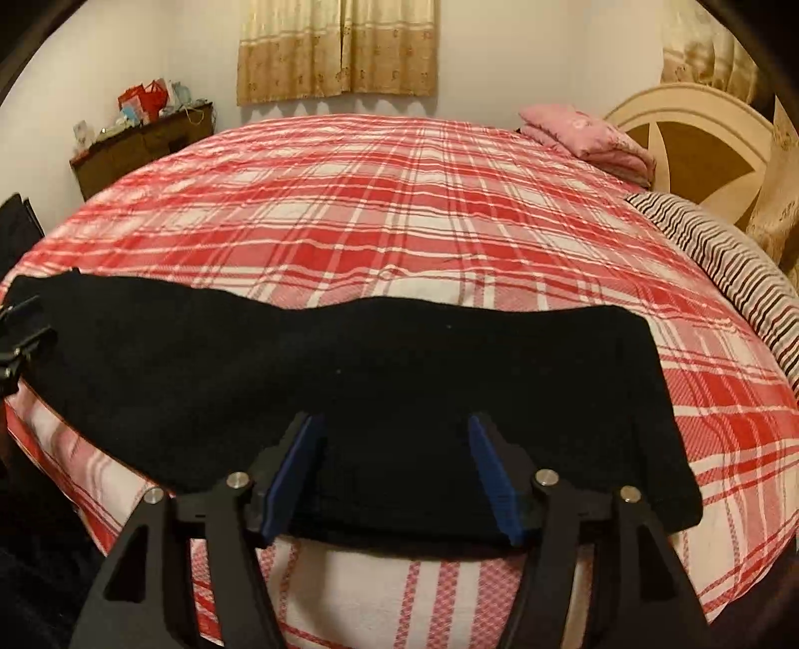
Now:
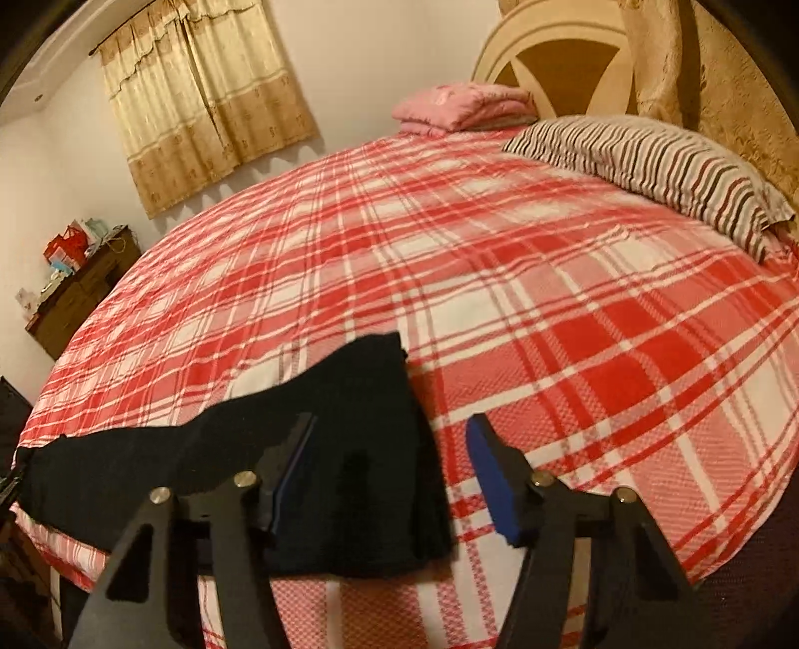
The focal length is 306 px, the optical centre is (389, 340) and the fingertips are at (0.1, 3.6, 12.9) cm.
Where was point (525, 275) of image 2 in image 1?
[676, 322]
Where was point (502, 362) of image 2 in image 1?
[677, 382]
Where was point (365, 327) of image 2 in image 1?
[555, 297]
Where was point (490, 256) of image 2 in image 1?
[647, 291]
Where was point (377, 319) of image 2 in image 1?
[567, 295]
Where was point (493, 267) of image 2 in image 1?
[649, 301]
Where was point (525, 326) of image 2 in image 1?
[684, 362]
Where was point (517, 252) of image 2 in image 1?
[665, 299]
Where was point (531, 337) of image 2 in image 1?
[691, 373]
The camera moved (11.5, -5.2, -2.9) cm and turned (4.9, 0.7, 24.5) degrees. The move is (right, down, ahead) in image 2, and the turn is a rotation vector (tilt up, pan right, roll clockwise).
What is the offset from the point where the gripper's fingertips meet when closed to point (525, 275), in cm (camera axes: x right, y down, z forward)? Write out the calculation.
Same point in image 1: (676, 322)
Lens distortion: too large to triangulate
Estimated depth ~ 21.1 cm
Right of the camera ~ 10.2 cm
Down from the camera ~ -4.9 cm
From the fingertips = (right, down, depth) - fingertips = (10.2, -4.9, 21.1) - (0.1, 3.6, 12.9) = (10.1, -8.5, 8.2) cm
Between the fingers? no
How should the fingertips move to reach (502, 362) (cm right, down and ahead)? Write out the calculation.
Same point in image 1: (677, 382)
Lens distortion: too large to triangulate
Estimated depth ~ 15.7 cm
Right of the camera ~ 6.1 cm
Down from the camera ~ 1.2 cm
From the fingertips = (right, down, depth) - fingertips = (6.1, 1.2, 15.7) - (0.1, 3.6, 12.9) = (6.0, -2.4, 2.8) cm
Between the fingers? no
